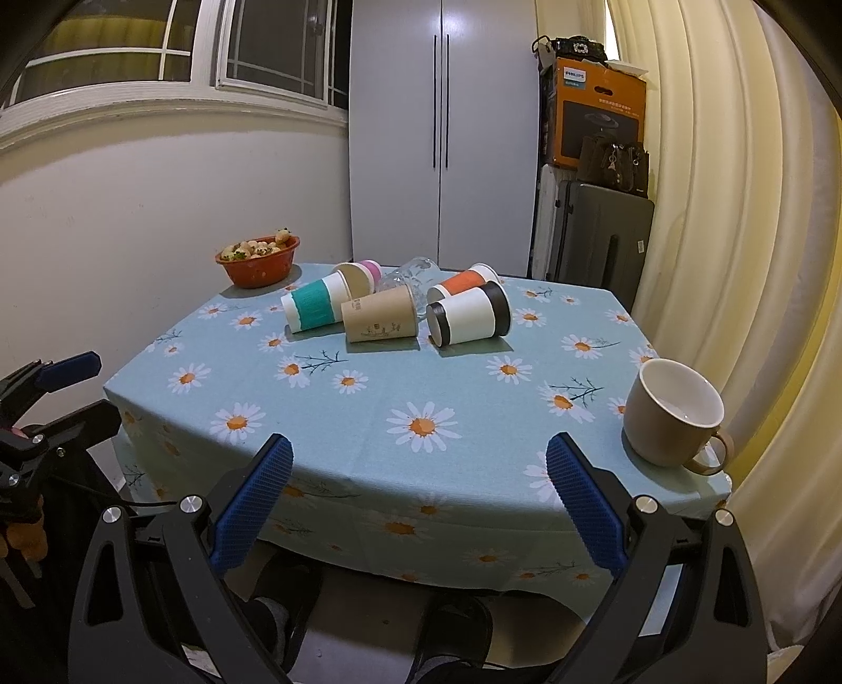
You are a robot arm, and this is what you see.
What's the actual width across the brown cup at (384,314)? 5.7 centimetres
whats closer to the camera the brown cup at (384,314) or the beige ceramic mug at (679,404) the beige ceramic mug
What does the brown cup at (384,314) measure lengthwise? 8.5 centimetres
